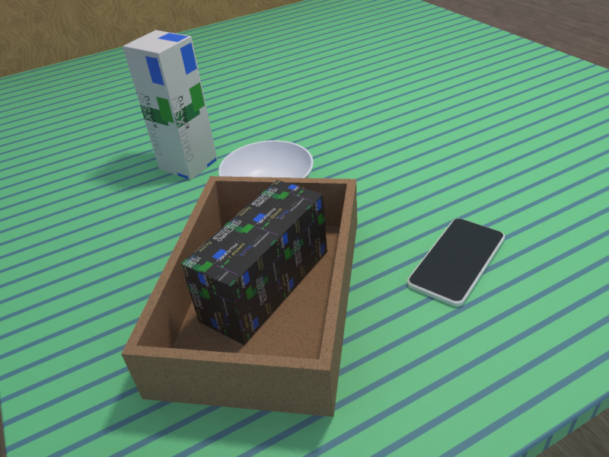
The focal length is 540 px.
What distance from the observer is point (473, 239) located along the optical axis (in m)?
0.699

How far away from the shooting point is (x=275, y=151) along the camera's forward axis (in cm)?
86.6

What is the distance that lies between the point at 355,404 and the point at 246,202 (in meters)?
0.325

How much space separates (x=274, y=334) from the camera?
0.611 m

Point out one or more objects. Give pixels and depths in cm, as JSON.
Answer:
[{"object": "phone", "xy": [456, 262], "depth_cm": 67.0}, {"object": "box", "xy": [172, 102], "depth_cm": 79.0}]

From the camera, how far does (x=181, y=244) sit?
63.4cm

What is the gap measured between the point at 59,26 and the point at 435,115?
91.5 centimetres

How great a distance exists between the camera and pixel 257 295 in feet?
1.947

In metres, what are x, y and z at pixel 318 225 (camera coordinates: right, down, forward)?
(0.017, -0.003, 0.666)

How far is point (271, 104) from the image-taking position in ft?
3.477

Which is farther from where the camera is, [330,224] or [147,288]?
[330,224]

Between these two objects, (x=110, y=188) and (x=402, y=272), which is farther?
(x=110, y=188)

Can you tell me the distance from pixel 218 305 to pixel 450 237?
12.48 inches

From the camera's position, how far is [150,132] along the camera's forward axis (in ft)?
2.823

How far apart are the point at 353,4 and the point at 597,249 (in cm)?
105.4

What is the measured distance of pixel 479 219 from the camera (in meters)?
0.742

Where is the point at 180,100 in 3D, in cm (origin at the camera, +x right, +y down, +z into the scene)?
(-18.3, -18.9, 80.3)
